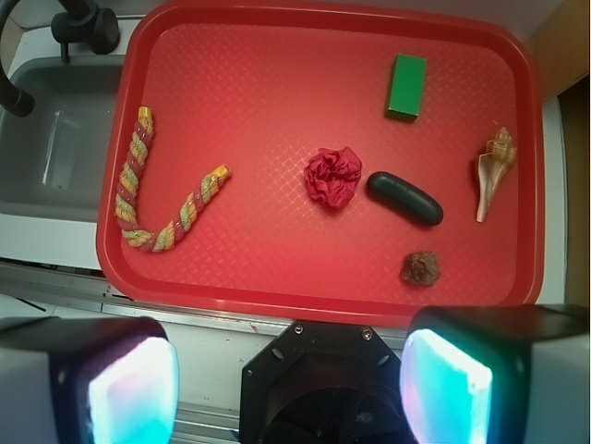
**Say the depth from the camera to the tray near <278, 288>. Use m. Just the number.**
0.303

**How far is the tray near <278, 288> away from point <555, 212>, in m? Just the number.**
0.305

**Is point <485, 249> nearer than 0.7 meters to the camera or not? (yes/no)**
Yes.

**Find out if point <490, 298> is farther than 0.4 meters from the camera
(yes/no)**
No.

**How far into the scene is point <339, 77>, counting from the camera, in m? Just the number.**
0.320

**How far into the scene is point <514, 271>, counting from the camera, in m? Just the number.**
0.294

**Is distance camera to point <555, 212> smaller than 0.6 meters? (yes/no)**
Yes.

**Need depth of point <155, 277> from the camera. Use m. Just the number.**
0.312

